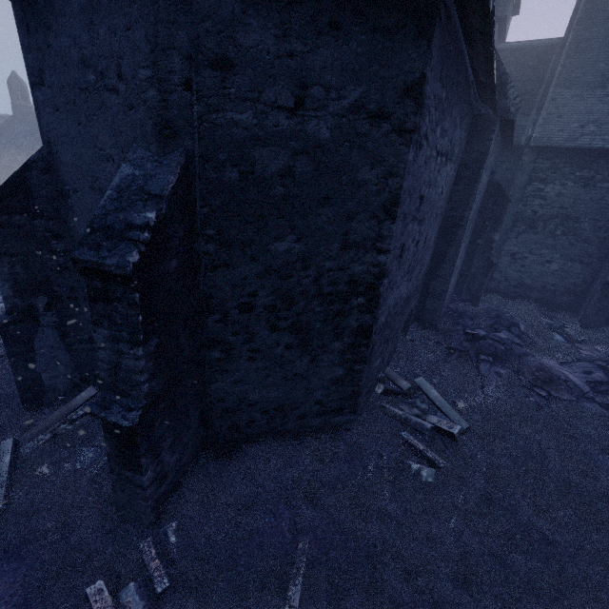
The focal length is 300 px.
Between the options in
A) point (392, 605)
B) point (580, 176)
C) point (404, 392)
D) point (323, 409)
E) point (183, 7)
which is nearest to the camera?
point (183, 7)

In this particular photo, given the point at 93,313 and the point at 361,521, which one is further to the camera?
the point at 361,521

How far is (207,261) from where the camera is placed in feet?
13.5

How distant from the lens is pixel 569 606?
393 cm

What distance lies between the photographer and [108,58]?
3.45 m

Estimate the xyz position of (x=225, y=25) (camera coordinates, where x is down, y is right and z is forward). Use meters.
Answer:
(-2.92, -0.82, 3.19)

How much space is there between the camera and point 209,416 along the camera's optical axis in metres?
5.17

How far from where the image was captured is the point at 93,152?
4.15 m

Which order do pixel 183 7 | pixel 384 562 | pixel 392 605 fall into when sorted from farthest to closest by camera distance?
pixel 384 562 > pixel 392 605 > pixel 183 7

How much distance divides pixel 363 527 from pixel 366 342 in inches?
111

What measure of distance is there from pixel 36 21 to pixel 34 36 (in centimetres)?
20

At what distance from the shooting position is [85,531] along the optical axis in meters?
4.12

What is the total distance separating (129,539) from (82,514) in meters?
0.82

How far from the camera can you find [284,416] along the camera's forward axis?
18.6 ft

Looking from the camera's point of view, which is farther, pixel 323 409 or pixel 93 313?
pixel 323 409

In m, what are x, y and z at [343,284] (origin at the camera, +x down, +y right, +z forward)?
(-0.31, 0.64, 4.91)

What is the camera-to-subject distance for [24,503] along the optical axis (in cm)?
444

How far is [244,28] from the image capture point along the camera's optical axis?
3238mm

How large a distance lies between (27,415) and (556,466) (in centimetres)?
1018

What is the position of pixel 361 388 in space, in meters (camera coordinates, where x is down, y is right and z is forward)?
(1.66, 1.11, 5.99)

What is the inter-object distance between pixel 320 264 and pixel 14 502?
555cm

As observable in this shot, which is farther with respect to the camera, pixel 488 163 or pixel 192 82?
pixel 488 163

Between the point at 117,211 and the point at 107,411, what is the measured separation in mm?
2331
